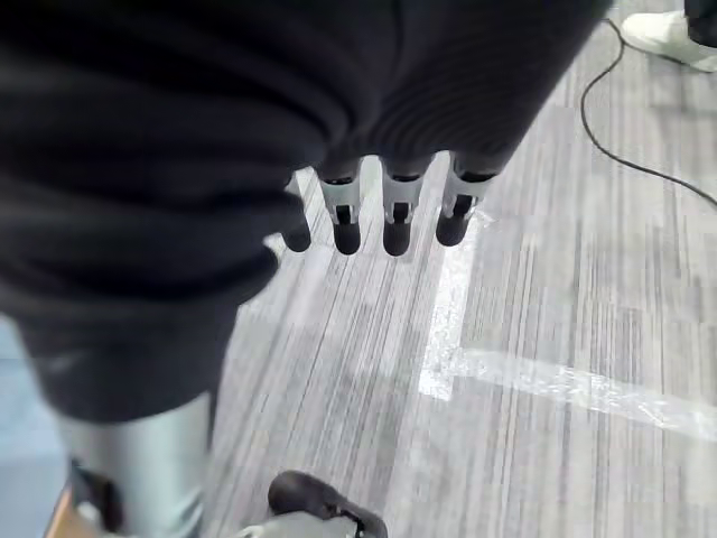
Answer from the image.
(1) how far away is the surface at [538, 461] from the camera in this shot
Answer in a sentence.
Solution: The distance from the camera to the surface at [538, 461] comes out to 50.3 cm.
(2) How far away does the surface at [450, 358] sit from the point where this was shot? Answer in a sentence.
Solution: Seen from the camera, the surface at [450, 358] lies at a depth of 56.6 cm.
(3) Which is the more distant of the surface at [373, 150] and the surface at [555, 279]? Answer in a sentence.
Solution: Checking the surface at [373, 150] against the surface at [555, 279], the farther from the camera turns out to be the surface at [555, 279].
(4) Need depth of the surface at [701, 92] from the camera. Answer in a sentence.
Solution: Measured from the camera, the surface at [701, 92] is 74.2 cm away.
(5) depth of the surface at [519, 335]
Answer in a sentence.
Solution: The surface at [519, 335] has a depth from the camera of 56.9 cm.
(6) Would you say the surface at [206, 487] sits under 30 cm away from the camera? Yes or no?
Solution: No.
